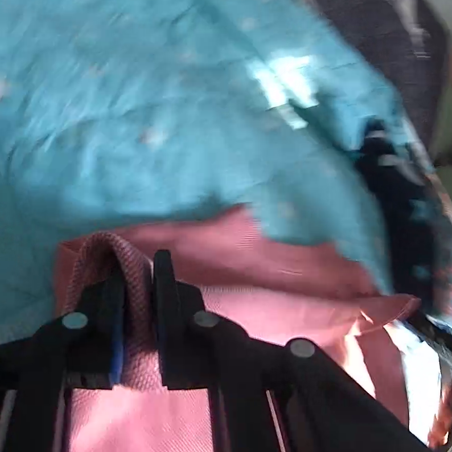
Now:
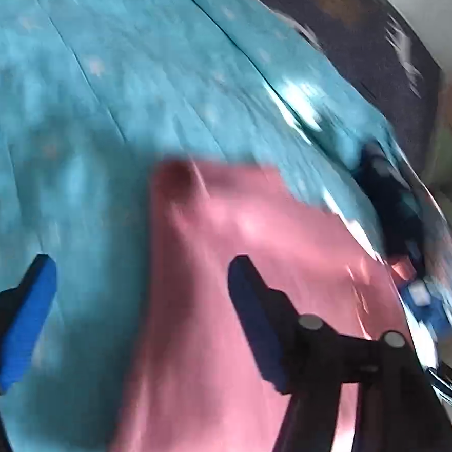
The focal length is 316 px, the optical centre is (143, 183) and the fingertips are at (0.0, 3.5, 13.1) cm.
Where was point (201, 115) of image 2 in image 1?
[142, 137]
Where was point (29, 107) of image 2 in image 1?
out of view
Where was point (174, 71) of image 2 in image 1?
[114, 67]
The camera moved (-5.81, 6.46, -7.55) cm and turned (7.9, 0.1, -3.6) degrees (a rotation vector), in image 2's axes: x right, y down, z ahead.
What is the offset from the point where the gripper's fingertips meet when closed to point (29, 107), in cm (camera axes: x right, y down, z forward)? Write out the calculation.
Match in image 1: out of view, so can't triangulate
Depth ~ 24.4 cm
Right of the camera ~ -9.4 cm
Down from the camera ~ -6.3 cm
From the fingertips = (right, down, depth) - fingertips = (-9.4, -6.3, 24.4) - (0.0, 3.5, 13.1) = (-9.4, -9.8, 11.3) cm
Is that point where the fingertips would close? no
